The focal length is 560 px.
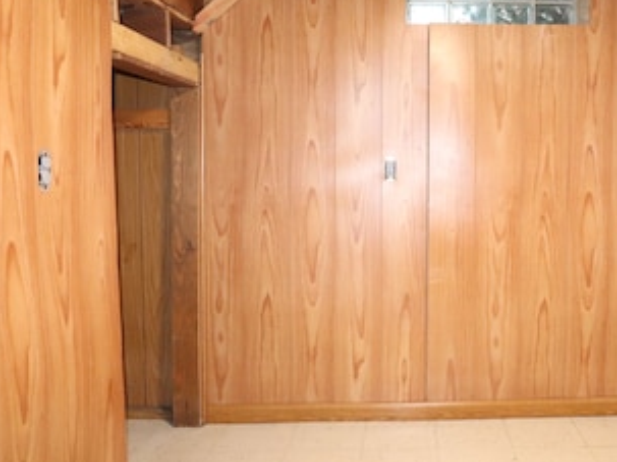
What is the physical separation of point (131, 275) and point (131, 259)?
0.31ft

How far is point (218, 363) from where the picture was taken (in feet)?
10.6

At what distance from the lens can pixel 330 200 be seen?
307 cm

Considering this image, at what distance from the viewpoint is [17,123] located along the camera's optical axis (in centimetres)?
176

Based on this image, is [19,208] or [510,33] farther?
[510,33]

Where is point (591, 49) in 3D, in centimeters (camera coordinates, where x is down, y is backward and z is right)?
(-98, -275, 153)

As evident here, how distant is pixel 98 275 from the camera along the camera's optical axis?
219 centimetres

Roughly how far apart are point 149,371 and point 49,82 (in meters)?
2.03

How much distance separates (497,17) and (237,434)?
2.68 m

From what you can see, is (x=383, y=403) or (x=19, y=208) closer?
(x=19, y=208)

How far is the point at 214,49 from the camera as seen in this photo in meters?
3.07

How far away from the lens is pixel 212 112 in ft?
10.2

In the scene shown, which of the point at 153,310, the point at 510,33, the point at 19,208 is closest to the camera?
the point at 19,208

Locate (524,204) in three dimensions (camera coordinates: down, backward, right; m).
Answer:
(-0.15, -2.89, 1.19)

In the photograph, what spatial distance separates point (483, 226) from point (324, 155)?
0.95m

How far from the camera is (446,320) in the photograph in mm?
3021

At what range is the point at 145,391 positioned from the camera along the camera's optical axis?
3488 millimetres

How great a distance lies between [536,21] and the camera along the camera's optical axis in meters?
2.91

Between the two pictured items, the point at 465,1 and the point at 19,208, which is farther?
the point at 465,1

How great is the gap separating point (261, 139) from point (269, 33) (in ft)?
1.85

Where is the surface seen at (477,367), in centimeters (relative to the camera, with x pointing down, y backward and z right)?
(76, -301, 95)

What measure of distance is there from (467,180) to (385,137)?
0.50 meters

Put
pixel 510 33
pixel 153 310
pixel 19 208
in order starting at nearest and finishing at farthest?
pixel 19 208
pixel 510 33
pixel 153 310
